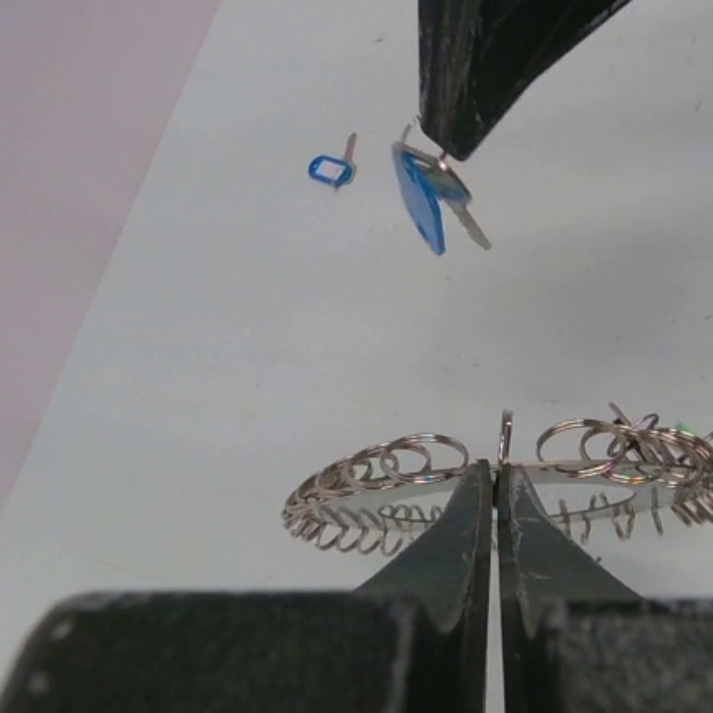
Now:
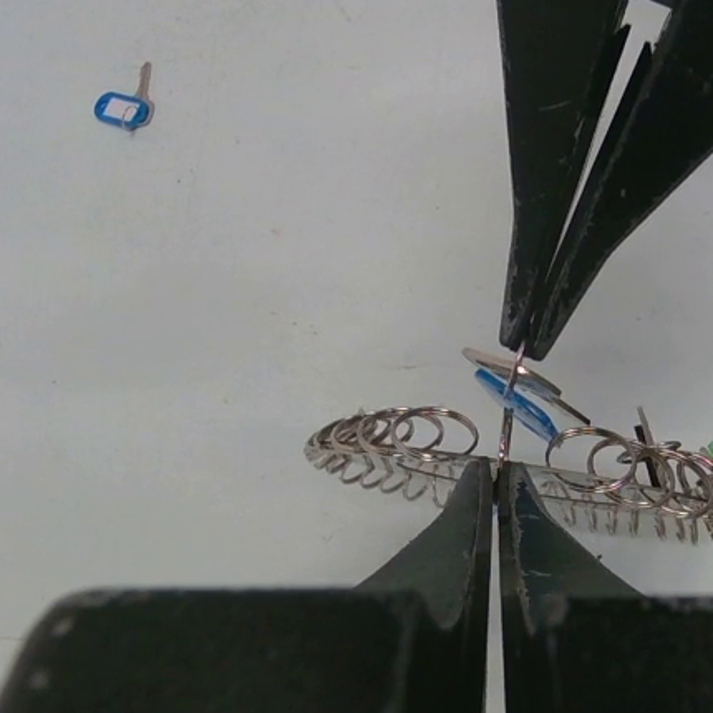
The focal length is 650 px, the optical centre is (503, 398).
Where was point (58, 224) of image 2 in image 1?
[271, 259]
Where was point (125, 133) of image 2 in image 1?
[330, 189]
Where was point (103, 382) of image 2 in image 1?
[296, 390]
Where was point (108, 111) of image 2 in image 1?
[320, 171]
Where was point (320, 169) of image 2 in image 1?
[490, 229]
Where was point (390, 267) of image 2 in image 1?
[544, 315]
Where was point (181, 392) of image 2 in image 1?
[359, 404]
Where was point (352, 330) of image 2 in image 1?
[507, 366]
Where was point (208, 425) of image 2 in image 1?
[379, 433]
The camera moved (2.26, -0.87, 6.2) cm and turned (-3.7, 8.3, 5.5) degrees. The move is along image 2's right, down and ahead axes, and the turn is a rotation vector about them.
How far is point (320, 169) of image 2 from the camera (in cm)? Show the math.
Match in image 1: (490, 229)
Lens distortion: small
With the camera's turn undone = (490, 229) rotated by (3.7, -8.3, -5.5) degrees = (375, 187)
Disparity in x = 375 - 320 = 55 px
Pixels from centre = 375 - 503 = -128 px
Depth = (focal length * move right - pixels from centre * move ahead) / disparity = (650 * 2.26 - (-128) * 6.2) / 55 = (1469 - (-793.6)) / 55 = 2262.6 / 55 = 41.1 cm
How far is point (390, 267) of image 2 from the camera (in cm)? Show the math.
Match in image 1: (544, 315)
Lens distortion: small
With the camera's turn undone = (544, 315) rotated by (3.7, -8.3, -5.5) degrees = (439, 273)
Disparity in x = 439 - 390 = 49 px
Pixels from centre = 439 - 503 = -64 px
Depth = (focal length * move right - pixels from centre * move ahead) / disparity = (650 * 2.26 - (-64) * 6.2) / 49 = (1469 - (-396.8)) / 49 = 1865.8 / 49 = 38.1 cm
